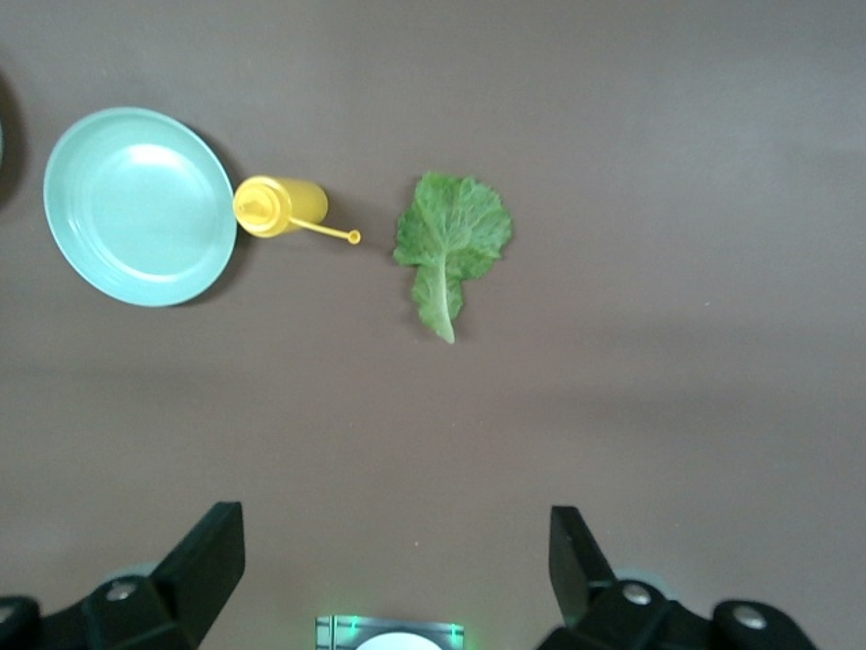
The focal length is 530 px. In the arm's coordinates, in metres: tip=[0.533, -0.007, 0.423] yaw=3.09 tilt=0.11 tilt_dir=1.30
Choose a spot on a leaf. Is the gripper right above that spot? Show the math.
Leaf: at (449, 244)
Spot straight below the gripper: (431, 299)
Offset right in the image ≈ 0.019 m
Offset up in the image ≈ 0.056 m
Image right, in the arm's axes = (cos(yaw), sin(yaw)) = (cos(3.09), sin(3.09)) = (-0.999, 0.052)
Image up, in the arm's axes = (-sin(yaw), cos(yaw)) = (-0.052, -0.999)
Move = offset right × image right + offset up × image up = 0.019 × (-0.999, 0.052) + 0.056 × (-0.052, -0.999) = (-0.022, -0.055) m
Target = tip + move = (0.533, -0.007) + (-0.022, -0.055) = (0.511, -0.062) m
Length of the move = √((-0.022)² + (-0.055)²) = 0.059 m
Lined up (within 0.02 m)? 0.059 ≥ 0.02, so no
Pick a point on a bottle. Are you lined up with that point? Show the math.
Bottle: at (282, 206)
Spot straight below the gripper: (431, 299)
Offset right in the image ≈ -0.113 m
Offset up in the image ≈ 0.097 m
Image right, in the arm's axes = (cos(yaw), sin(yaw)) = (cos(3.09), sin(3.09)) = (-0.999, 0.052)
Image up, in the arm's axes = (-sin(yaw), cos(yaw)) = (-0.052, -0.999)
Move = offset right × image right + offset up × image up = -0.113 × (-0.999, 0.052) + 0.097 × (-0.052, -0.999) = (0.108, -0.103) m
Target = tip + move = (0.533, -0.007) + (0.108, -0.103) = (0.641, -0.110) m
Length of the move = √(0.108² + (-0.103)²) = 0.149 m
Lined up (within 0.02 m)? 0.149 ≥ 0.02, so no
